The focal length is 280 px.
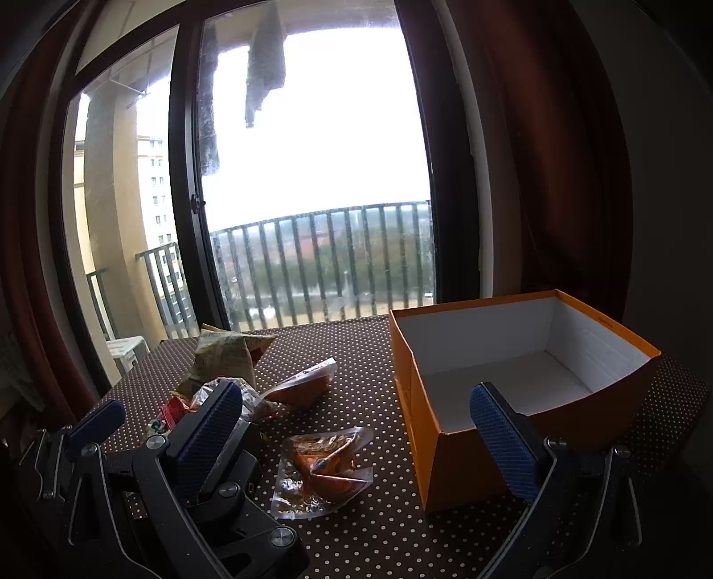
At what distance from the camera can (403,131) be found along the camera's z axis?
0.673m

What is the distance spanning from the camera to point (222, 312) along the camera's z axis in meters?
0.811

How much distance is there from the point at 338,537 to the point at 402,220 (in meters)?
0.765

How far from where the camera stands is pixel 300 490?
0.771 ft

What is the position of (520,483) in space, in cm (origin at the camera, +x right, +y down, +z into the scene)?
(5.1, 5.4, 6.2)

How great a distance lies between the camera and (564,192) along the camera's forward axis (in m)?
0.451

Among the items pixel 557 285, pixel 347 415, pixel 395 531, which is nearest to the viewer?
pixel 395 531

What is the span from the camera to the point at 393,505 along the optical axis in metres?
0.212

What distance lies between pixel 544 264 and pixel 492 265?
15.2 centimetres

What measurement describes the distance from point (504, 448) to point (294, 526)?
0.223m

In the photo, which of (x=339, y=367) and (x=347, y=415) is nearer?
(x=347, y=415)

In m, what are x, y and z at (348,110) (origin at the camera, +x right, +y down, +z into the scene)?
(-0.025, -0.562, 0.641)

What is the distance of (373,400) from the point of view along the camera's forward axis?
0.370 m

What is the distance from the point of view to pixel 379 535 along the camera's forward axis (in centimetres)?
18.2

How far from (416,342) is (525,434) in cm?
31.2

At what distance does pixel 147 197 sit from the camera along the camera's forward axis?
1.760 metres

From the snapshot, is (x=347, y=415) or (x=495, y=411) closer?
(x=495, y=411)
